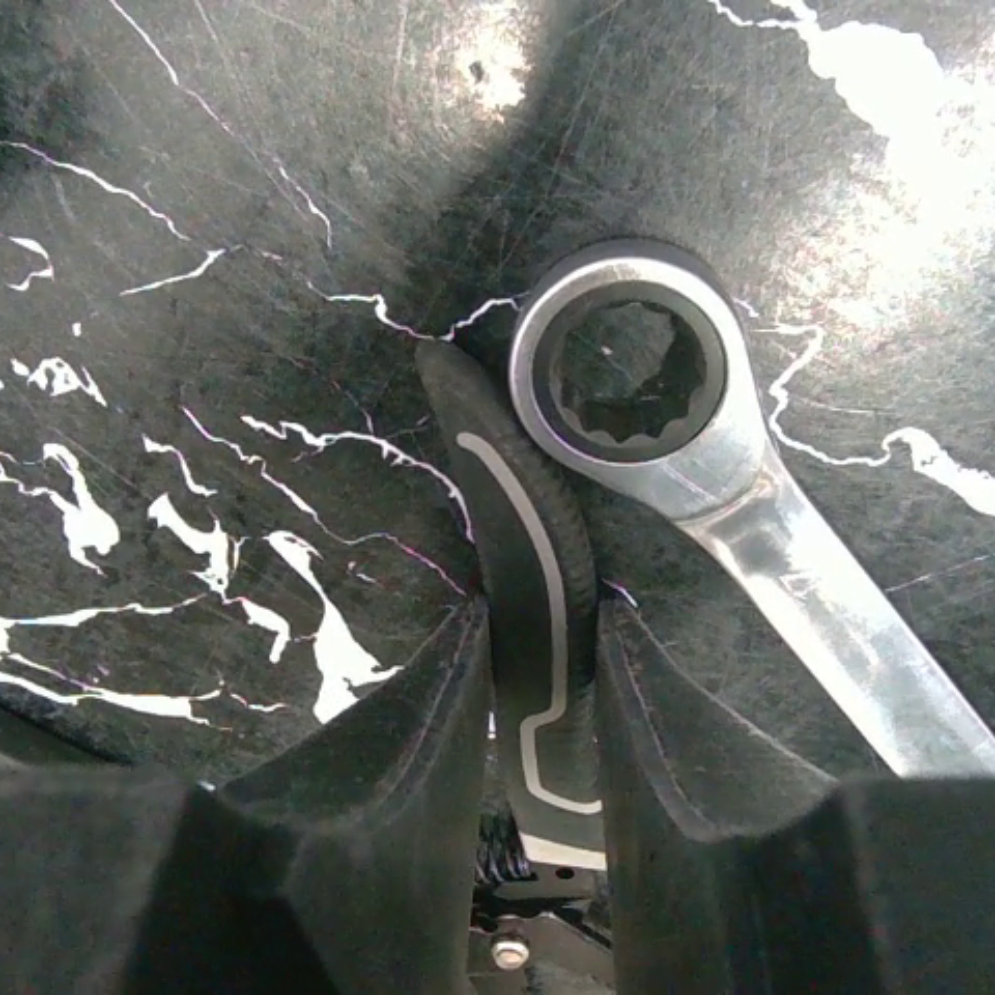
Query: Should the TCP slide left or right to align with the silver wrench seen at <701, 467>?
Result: right
